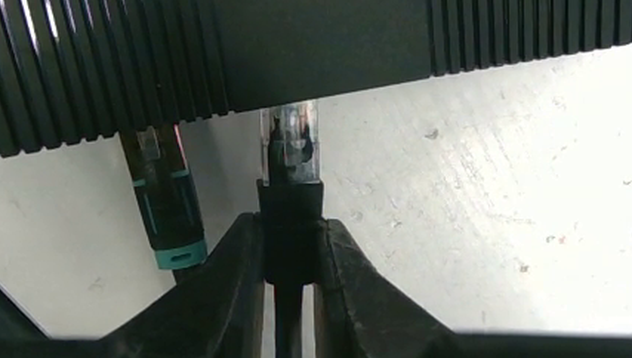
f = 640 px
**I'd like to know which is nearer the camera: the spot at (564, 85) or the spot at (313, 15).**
the spot at (313, 15)

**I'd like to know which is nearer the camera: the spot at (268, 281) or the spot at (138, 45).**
the spot at (138, 45)

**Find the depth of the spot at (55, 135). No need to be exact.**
roughly 4 inches

